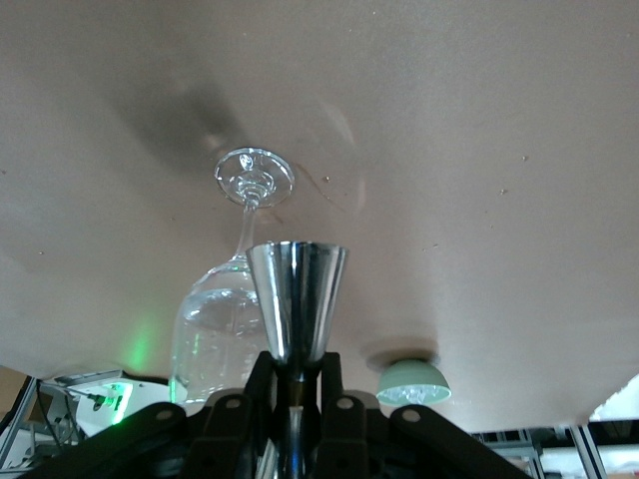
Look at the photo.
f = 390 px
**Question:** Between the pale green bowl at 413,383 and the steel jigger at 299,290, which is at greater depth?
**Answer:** The pale green bowl.

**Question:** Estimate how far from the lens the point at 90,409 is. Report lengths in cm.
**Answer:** Approx. 75.9cm.

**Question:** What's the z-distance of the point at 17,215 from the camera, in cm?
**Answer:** Approx. 37.4cm.

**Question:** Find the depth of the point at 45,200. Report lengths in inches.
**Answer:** Approx. 14.1in.

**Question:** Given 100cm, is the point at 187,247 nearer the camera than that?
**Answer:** Yes.

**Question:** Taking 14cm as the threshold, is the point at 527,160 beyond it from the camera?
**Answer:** Yes.

